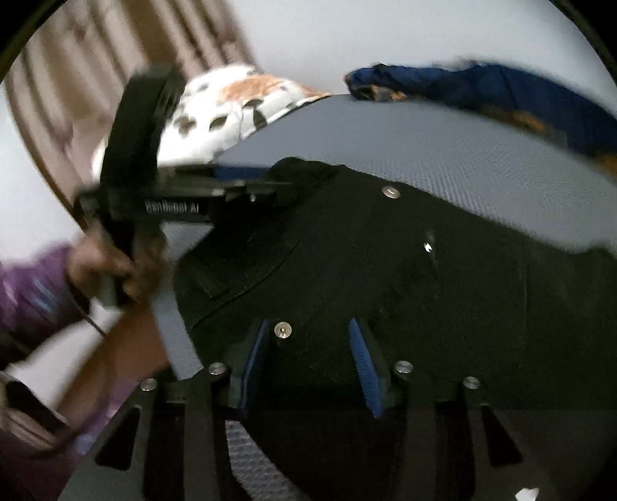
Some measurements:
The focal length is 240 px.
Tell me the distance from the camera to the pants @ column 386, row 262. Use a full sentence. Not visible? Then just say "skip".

From the viewpoint of this photo, the pants @ column 386, row 262 are 5.4 inches away.

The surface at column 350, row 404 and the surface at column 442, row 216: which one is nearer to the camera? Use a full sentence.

In this photo, of the surface at column 350, row 404 and the surface at column 442, row 216, the one closer to the camera is the surface at column 350, row 404.

